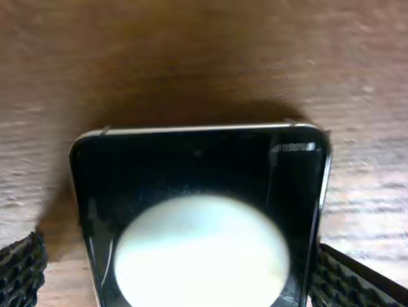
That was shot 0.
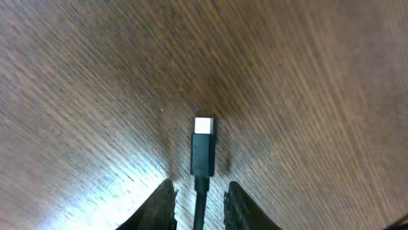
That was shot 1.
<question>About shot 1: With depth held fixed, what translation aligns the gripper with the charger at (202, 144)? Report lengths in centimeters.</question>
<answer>It needs 0.1 cm to the right and 2.2 cm up.</answer>
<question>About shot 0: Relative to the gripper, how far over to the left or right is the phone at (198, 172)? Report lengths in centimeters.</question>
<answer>Should be 0.6 cm to the right.</answer>
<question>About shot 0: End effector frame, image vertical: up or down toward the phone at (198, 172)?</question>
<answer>Go up to aim at the phone at (198, 172).</answer>
